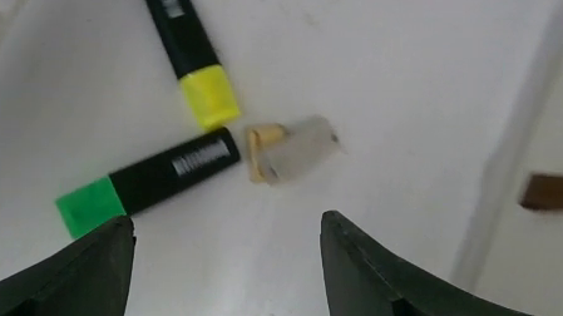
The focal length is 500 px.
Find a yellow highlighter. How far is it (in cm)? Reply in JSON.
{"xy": [205, 82], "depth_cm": 28.3}
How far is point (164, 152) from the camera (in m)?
0.280
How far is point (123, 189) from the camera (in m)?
0.271
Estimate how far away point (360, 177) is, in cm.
30.9
